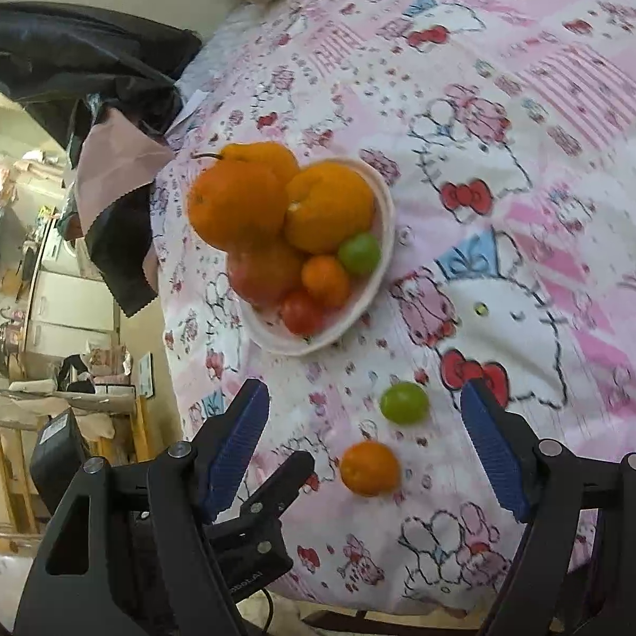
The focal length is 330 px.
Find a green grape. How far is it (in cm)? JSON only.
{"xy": [404, 404], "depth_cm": 21.7}
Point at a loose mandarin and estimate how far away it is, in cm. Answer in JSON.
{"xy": [370, 467], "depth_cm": 20.8}
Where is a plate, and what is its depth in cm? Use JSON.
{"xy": [386, 211], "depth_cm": 25.9}
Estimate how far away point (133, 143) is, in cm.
52.9
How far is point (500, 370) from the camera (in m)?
0.201
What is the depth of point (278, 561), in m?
0.108
